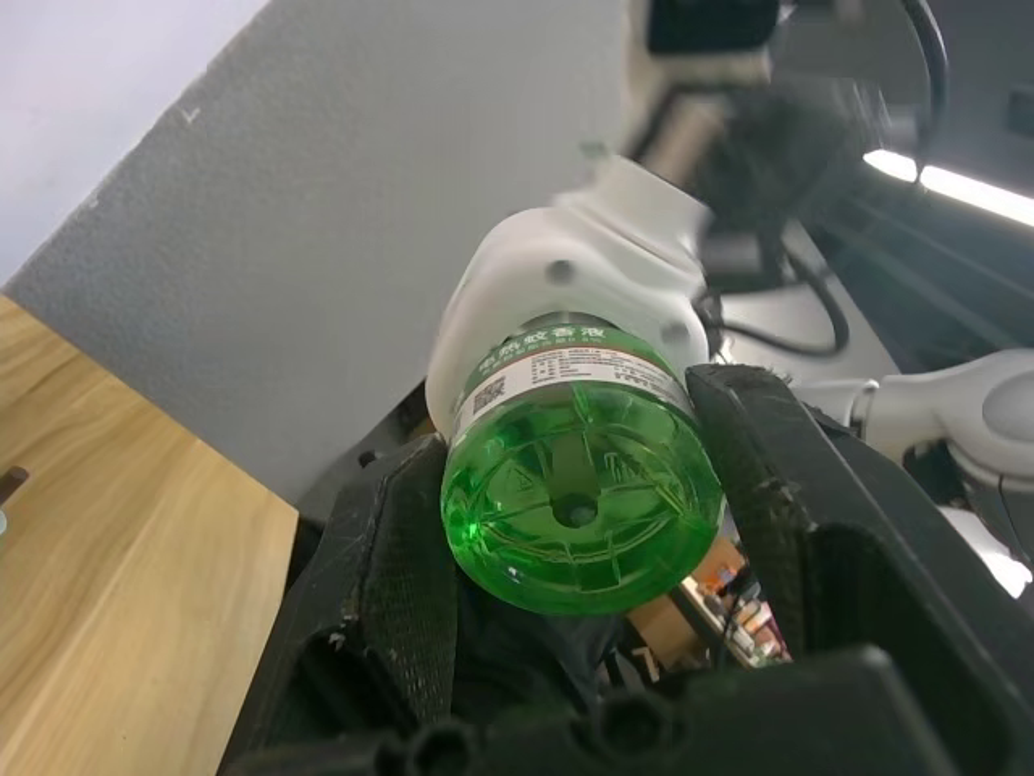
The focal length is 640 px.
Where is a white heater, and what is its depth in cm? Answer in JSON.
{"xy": [582, 290], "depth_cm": 12.4}
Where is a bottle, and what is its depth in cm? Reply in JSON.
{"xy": [577, 469], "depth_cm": 9.7}
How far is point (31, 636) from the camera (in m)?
0.269
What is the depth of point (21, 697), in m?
0.249
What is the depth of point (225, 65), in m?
0.601
